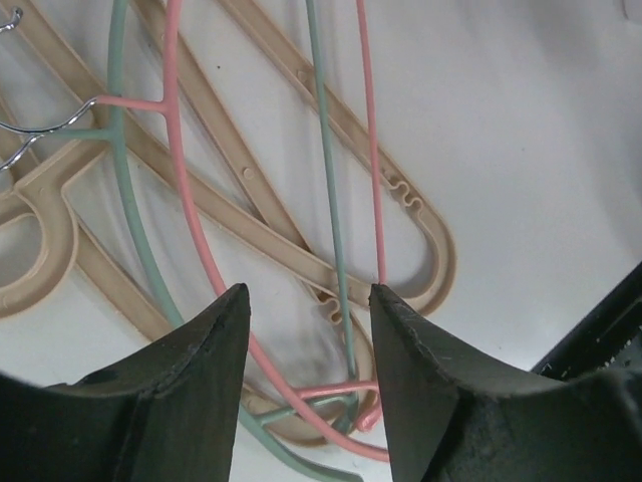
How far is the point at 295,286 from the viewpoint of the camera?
0.259 m

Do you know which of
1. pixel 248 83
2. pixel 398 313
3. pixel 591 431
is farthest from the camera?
pixel 248 83

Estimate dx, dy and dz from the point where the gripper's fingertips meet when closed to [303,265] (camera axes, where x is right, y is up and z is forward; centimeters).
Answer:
(-0.7, 0.4, 10.8)

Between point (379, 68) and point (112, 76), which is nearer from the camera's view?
point (112, 76)

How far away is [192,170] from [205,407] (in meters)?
0.176

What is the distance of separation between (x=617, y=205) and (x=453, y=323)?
0.181 meters

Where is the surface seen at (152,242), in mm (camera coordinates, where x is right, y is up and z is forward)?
(-91, -1, 231)

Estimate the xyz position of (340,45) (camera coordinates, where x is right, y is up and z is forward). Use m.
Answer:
(0.012, 0.124, 0.273)

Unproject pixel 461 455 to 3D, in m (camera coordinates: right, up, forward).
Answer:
(0.020, -0.030, 0.060)

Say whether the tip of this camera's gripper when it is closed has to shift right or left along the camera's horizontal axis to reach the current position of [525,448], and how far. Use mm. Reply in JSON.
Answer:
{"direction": "right", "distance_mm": 27}

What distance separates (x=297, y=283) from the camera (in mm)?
259

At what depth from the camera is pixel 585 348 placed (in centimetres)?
34.5

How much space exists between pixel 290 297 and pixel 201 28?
163 mm

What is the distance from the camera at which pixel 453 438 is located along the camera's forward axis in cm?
6.1

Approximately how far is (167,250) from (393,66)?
0.186 meters

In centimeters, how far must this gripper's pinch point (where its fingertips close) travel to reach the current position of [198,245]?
9.7

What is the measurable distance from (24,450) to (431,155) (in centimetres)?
28.6

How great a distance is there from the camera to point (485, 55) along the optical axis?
1.018 ft

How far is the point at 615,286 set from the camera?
35.1 centimetres

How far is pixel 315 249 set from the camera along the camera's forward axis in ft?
0.869

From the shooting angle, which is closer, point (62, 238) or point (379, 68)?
point (62, 238)

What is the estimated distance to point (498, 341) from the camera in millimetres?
311

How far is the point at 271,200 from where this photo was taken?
0.830 feet

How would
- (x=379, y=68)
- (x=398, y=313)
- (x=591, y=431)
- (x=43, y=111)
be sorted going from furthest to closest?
(x=379, y=68) > (x=43, y=111) > (x=398, y=313) > (x=591, y=431)

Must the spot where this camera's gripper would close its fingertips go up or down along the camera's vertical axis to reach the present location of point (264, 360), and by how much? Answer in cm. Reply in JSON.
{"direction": "down", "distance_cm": 4.6}

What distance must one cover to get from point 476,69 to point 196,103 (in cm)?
19.9

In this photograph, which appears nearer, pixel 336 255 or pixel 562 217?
pixel 336 255
